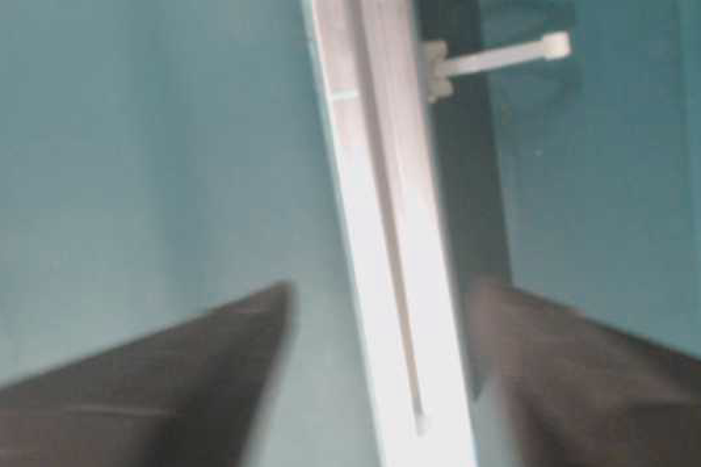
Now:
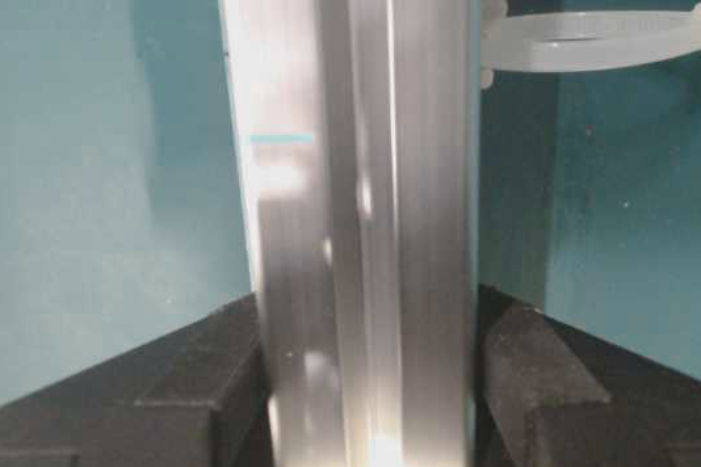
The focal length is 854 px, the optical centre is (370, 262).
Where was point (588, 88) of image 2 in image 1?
[505, 89]
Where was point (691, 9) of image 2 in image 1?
[550, 41]
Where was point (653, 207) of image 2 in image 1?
[555, 152]
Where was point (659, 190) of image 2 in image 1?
[556, 141]
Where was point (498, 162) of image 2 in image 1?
[464, 135]
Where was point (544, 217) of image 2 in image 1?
[495, 164]
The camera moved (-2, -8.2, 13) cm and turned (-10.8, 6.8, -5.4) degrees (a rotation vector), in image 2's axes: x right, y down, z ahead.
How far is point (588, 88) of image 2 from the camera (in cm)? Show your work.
Match in image 1: (505, 89)
Lens distortion: small
Without the rotation = (505, 89) rotated by (10.8, -6.8, 5.4) degrees = (431, -74)
Shift in y = -74 − 88 = -162 px
Pixels from centre = -74 − 262 = -336 px
Depth = (focal length × move down − pixels from centre × move ahead) / shift = (854 × (-8.2) − (-336) × 13) / (-162) = (-7002.8 − (-4368)) / (-162) = -2634.8 / (-162) = 16.3 cm
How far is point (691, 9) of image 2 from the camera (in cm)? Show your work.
Match in image 1: (550, 41)
Lens distortion: small
Without the rotation = (550, 41) rotated by (10.8, -6.8, 5.4) degrees = (483, -121)
Shift in x = 483 − 691 = -208 px
Pixels from centre = 483 − 370 = 113 px
Depth = (focal length × move right − pixels from centre × move ahead) / shift = (854 × (-2) − 113 × 13) / (-208) = (-1708 − 1469) / (-208) = -3177 / (-208) = 15.3 cm
